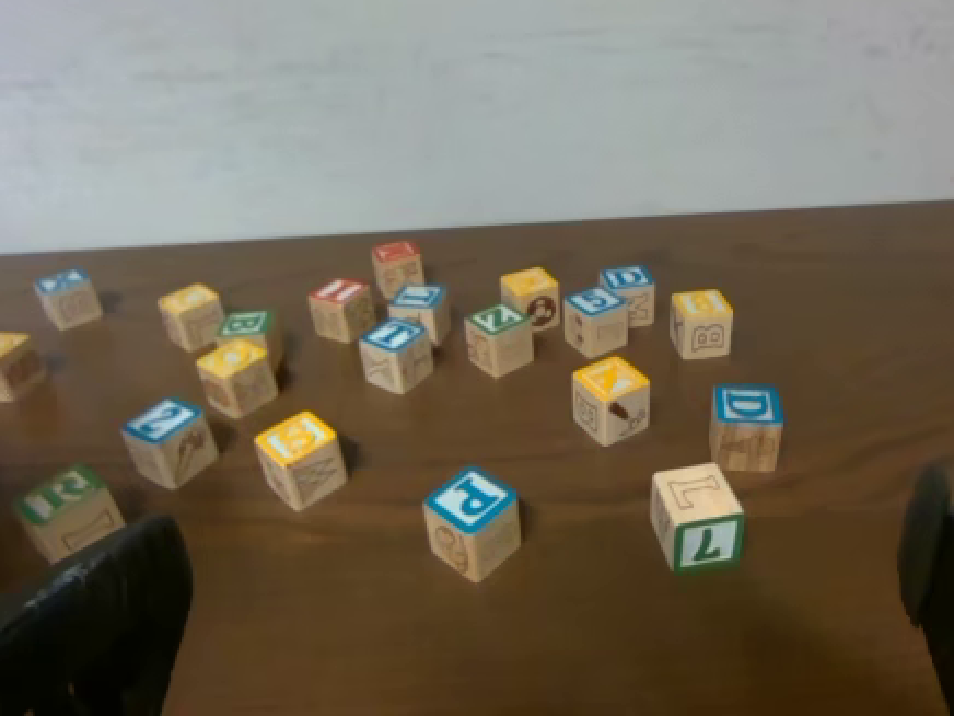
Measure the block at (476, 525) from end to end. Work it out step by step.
True size ≈ 4.0 cm
Endpoints: (442, 487), (505, 557)
Size in pixels = sqrt((505 - 442)^2 + (557 - 487)^2) = 94 px
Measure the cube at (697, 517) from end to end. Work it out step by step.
True size ≈ 4.3 cm
Endpoints: (688, 466), (707, 570)
Size in pixels = sqrt((707 - 688)^2 + (570 - 466)^2) = 106 px
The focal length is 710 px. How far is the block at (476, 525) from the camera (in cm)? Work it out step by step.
Distance from the camera = focal length * true size / size in pixels = 710 * 4.0 / 94 = 30.2 cm
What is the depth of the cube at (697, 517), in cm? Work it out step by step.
Distance from the camera = focal length * true size / size in pixels = 710 * 4.3 / 106 = 28.8 cm
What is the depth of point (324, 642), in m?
0.279
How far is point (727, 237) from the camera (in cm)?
58.4
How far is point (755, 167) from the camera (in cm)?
61.4
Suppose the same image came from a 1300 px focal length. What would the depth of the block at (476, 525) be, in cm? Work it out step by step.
Distance from the camera = focal length * true size / size in pixels = 1300 * 4.0 / 94 = 55.3 cm
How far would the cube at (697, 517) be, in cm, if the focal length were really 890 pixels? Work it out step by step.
Distance from the camera = focal length * true size / size in pixels = 890 * 4.3 / 106 = 36.1 cm
